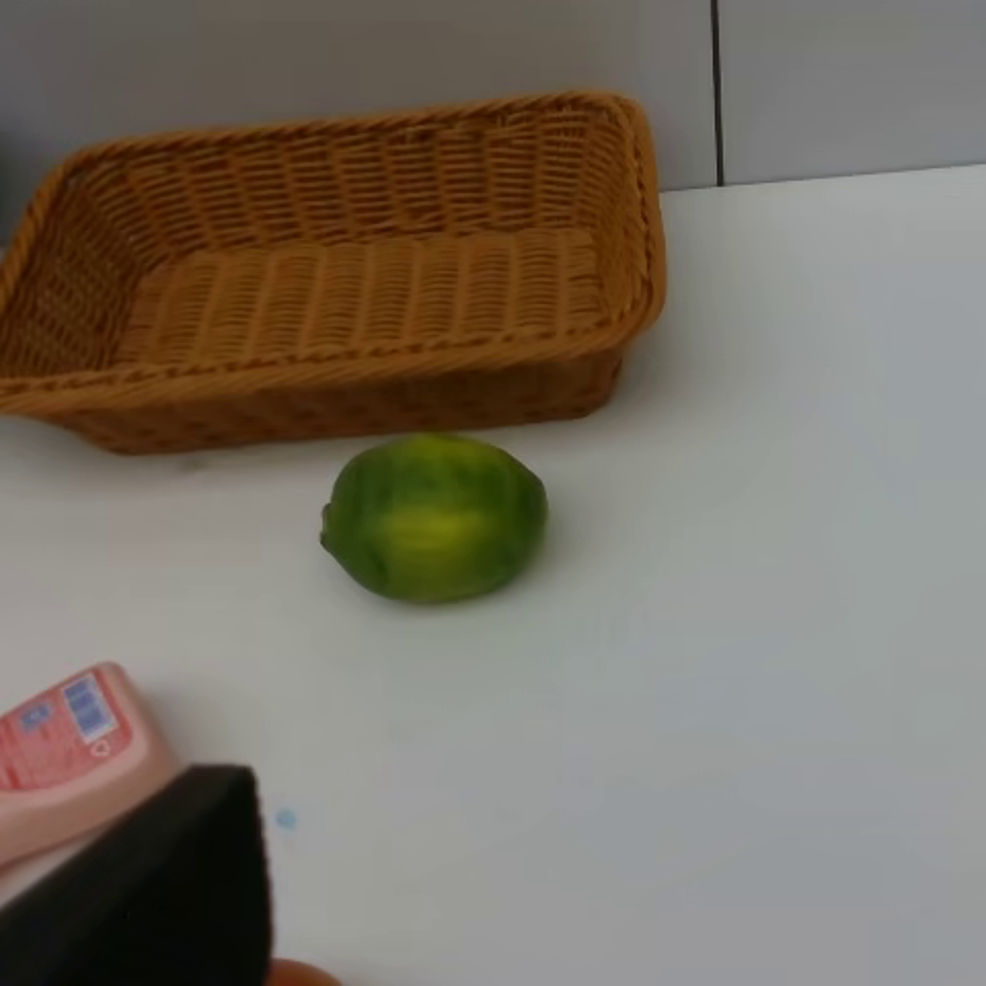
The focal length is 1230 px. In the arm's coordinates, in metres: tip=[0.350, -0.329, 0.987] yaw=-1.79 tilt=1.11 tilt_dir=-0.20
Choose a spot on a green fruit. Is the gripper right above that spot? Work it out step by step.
Green fruit: at (434, 520)
Spot straight below the gripper: below the image
Offset right in the image ≈ -0.093 m
Offset up in the image ≈ 0.239 m
Image right, in the arm's axes = (cos(yaw), sin(yaw)) = (cos(-1.79), sin(-1.79)) = (-0.217, -0.976)
Image up, in the arm's axes = (-sin(yaw), cos(yaw)) = (0.976, -0.217)
Move = offset right × image right + offset up × image up = -0.093 × (-0.217, -0.976) + 0.239 × (0.976, -0.217) = (0.253, 0.039) m
Goal = tip + move = (0.350, -0.329) + (0.253, 0.039) = (0.603, -0.290) m
Distance to move = √(0.253² + 0.039²) = 0.256 m
Lined up (within 0.02 m)? 0.256 ≥ 0.02, so no
